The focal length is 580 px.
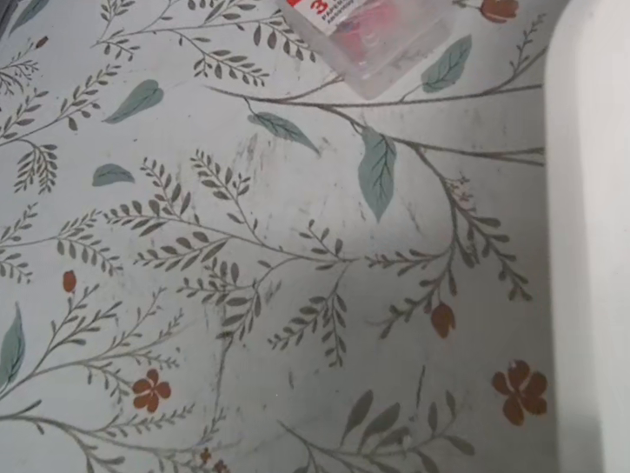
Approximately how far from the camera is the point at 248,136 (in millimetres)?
253

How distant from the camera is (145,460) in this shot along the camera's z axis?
0.680 ft

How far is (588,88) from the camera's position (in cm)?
14.2

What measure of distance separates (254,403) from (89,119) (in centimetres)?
16.1

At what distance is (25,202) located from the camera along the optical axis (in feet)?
0.897

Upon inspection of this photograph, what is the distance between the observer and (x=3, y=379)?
0.237 metres

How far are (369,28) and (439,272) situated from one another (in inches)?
3.73

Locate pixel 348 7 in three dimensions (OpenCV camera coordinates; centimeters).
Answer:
(1.3, -8.8, 23.1)

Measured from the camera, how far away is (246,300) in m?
0.221

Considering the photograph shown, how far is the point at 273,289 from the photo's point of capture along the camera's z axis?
219mm

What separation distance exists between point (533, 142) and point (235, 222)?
11.8 cm

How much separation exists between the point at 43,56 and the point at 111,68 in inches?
2.00

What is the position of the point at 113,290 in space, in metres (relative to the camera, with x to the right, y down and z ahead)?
(-0.081, 0.019, 0.239)

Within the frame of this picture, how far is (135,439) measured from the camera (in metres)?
0.211

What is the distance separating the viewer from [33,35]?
1.074ft

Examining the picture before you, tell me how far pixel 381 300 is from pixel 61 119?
0.188m

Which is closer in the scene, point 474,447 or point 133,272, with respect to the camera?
point 474,447

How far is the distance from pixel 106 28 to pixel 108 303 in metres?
0.153

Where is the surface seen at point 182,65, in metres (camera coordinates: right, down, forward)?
(-0.066, -0.080, 0.283)

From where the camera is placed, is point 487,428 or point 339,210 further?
point 339,210

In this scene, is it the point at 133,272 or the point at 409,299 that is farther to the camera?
the point at 133,272

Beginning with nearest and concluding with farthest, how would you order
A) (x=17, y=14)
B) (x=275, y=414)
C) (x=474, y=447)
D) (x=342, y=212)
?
(x=474, y=447) → (x=275, y=414) → (x=342, y=212) → (x=17, y=14)

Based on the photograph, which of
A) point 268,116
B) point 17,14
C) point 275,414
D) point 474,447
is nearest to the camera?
point 474,447
